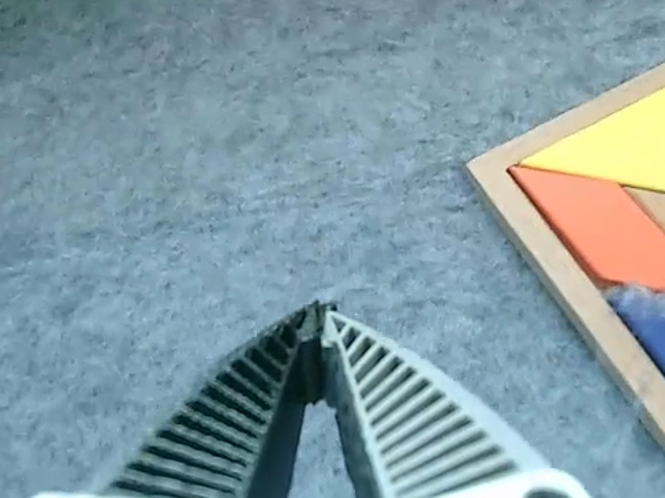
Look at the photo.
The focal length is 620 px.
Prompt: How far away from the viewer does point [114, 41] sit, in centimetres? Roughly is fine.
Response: Looks like 29 cm.

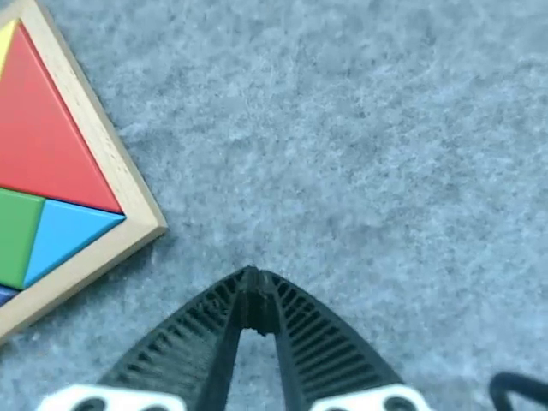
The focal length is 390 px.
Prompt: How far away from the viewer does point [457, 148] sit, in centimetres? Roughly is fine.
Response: Looks like 13 cm.

